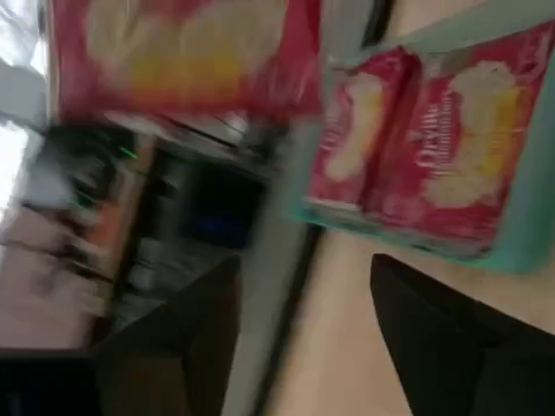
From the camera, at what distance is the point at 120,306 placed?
2.65 m

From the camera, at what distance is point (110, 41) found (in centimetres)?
19.9

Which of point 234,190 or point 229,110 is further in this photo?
point 234,190

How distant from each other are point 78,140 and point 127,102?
300.1 cm

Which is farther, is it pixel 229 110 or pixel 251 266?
pixel 251 266

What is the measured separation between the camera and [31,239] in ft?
9.32

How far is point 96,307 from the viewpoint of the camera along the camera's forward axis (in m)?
2.64

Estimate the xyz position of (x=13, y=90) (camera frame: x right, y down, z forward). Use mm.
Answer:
(-2089, -927, 2917)

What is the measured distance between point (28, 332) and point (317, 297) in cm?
323.6

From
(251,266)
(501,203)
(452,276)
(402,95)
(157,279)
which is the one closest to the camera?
(501,203)

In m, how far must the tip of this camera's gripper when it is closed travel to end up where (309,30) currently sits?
0.13

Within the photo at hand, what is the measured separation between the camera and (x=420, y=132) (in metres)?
0.31

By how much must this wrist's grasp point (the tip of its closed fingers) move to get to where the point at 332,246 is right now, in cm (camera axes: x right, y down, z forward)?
(5.5, 2.5, 33.2)

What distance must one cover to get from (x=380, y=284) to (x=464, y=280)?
0.23m

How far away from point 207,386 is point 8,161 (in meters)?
3.58

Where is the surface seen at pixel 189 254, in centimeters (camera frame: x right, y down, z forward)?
(-70.4, 37.3, 296.8)

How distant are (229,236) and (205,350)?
256.7cm

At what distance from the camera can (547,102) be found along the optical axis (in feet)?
0.69

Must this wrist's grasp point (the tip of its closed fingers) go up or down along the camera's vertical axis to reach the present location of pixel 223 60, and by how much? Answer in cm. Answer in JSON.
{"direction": "up", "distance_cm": 9.6}

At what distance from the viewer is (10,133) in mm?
2925

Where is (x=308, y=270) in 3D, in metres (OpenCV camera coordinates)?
(0.037, 0.076, 0.454)

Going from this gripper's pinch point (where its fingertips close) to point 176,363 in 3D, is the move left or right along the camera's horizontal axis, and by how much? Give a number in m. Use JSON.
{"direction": "left", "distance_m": 0.024}

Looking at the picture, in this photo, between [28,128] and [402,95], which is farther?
[28,128]

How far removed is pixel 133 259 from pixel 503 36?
2810mm

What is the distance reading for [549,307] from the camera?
23.3 cm

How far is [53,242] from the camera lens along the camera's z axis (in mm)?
2892

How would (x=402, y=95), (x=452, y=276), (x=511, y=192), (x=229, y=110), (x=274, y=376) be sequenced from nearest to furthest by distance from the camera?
(x=229, y=110) → (x=511, y=192) → (x=452, y=276) → (x=402, y=95) → (x=274, y=376)
